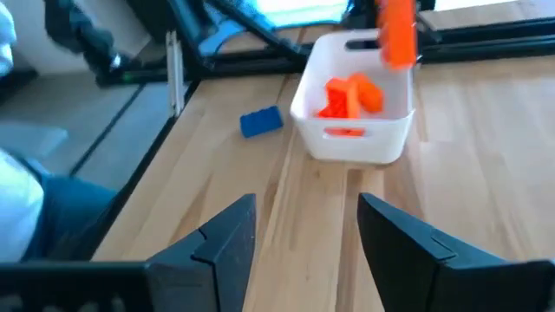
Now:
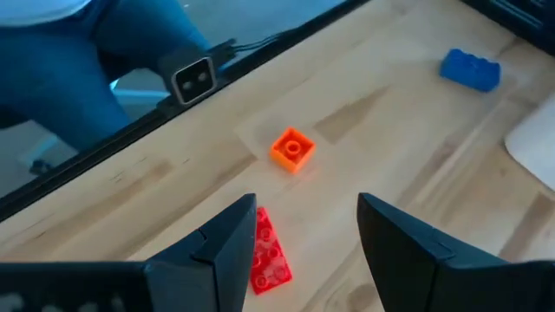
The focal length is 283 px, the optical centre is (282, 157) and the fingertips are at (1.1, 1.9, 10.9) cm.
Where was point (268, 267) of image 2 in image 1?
out of view
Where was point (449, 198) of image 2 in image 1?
[290, 219]
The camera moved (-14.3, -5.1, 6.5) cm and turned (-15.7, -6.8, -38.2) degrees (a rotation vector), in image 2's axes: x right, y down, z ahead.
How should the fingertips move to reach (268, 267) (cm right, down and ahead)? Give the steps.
In image 1: out of view, so can't triangulate
Depth by eye ≈ 22.5 cm
Right of the camera = (x - centre x) * depth / focal length = (268 - 282) * 22.5 / 283 = -1.1 cm
Down from the camera = (y - centre y) * depth / focal length = (267 - 157) * 22.5 / 283 = 8.7 cm
Offset = (right, down, depth) - fingertips = (-1.1, 8.7, 22.5) - (1.1, 1.9, 10.9) = (-2.2, 6.8, 11.6) cm
Between the fingers? no
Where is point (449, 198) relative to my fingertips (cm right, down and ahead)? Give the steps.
In image 1: (290, 219)
Lens distortion: small
Corrected for the turn = (290, 219) rotated by (15.7, 6.8, 38.2) degrees = (306, 149)
Disparity in x = 306 - 449 = -143 px
Pixels from centre = 306 - 282 = 24 px
Depth = (focal length * move right - pixels from centre * move ahead) / disparity = (283 * (-14.3) - 24 * 6.5) / (-143) = (-4046.9 - 156) / (-143) = -4202.9 / (-143) = 29.4 cm
Right of the camera ≈ 17.5 cm
Down from the camera ≈ 4.4 cm
Offset = (right, down, depth) - fingertips = (17.5, 4.4, 29.4) - (1.1, 1.9, 10.9) = (16.4, 2.5, 18.5) cm
Between the fingers? no
